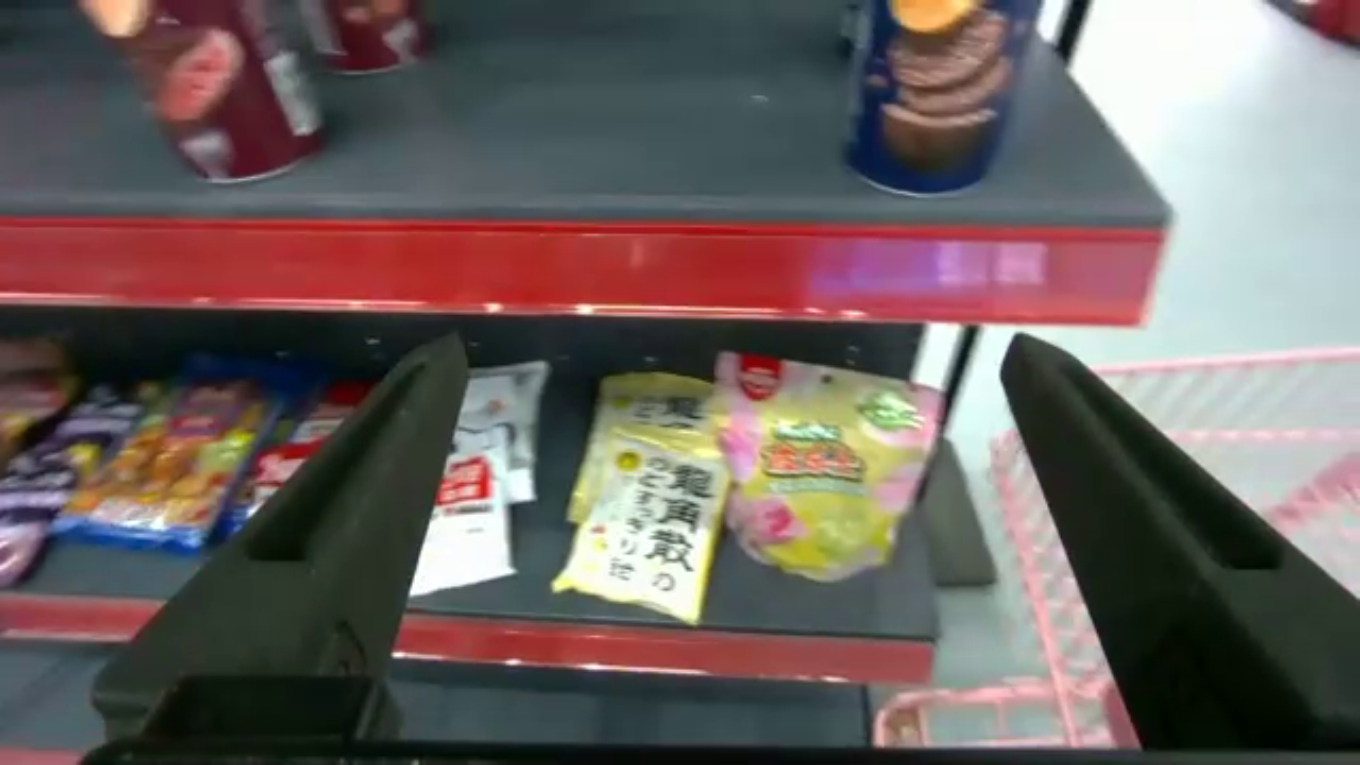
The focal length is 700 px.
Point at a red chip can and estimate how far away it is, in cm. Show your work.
Position in the image: (370, 35)
Opposite edges: (311, 37), (426, 37)
Size in pixels = 426 - 311 = 115 px
True size ≈ 6.3 cm
Depth = focal length * true size / size in pixels = 700 * 6.3 / 115 = 38.3 cm
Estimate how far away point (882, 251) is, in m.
0.288
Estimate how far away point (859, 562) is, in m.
0.616
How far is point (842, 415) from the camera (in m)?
0.528
